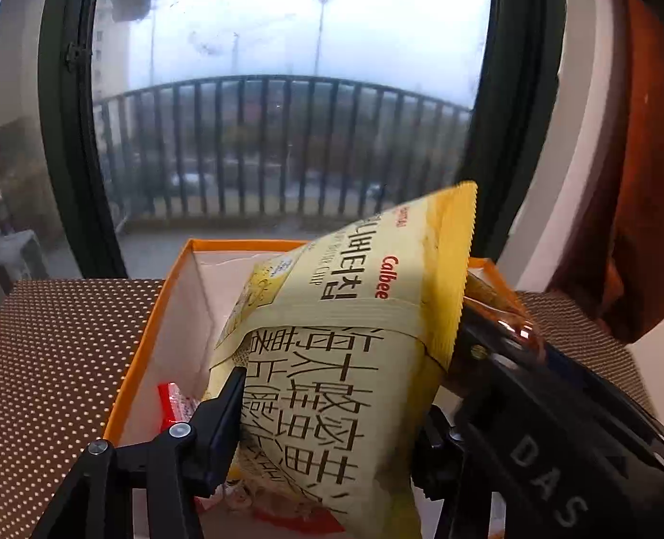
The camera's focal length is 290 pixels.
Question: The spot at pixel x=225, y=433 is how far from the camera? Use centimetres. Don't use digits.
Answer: seven centimetres

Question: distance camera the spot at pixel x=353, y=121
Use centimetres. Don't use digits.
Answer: forty-six centimetres

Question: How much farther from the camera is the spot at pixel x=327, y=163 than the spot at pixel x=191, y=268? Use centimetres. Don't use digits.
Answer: twenty-seven centimetres

